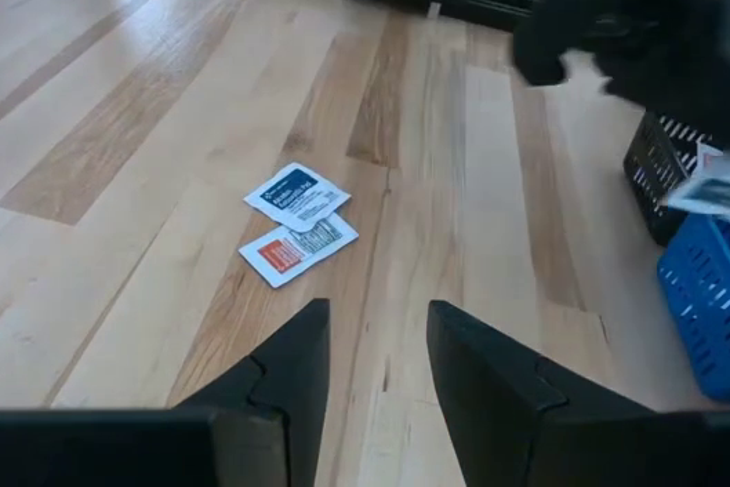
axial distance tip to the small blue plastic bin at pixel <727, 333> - 9 centimetres
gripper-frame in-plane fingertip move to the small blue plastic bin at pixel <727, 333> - 18 centimetres right / 6 centimetres down
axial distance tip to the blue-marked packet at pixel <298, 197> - 18 centimetres
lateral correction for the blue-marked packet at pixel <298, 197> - left
